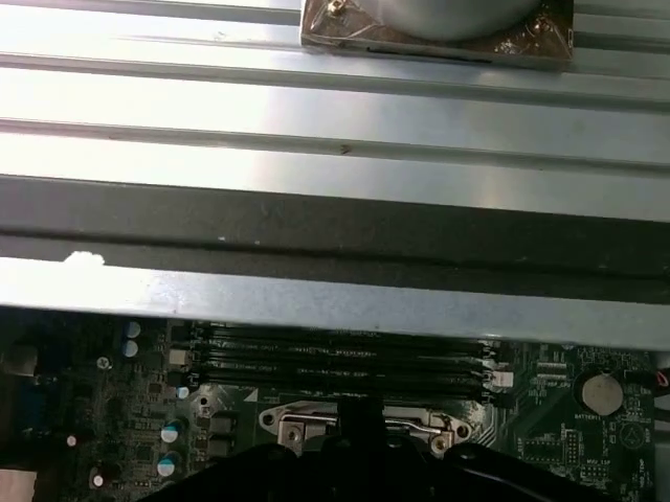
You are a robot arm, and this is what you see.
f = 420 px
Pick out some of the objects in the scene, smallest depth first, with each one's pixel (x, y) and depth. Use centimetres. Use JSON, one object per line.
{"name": "green motherboard", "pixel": [575, 413], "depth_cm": 20.3}
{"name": "brown box with white dome", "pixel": [527, 33], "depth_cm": 24.0}

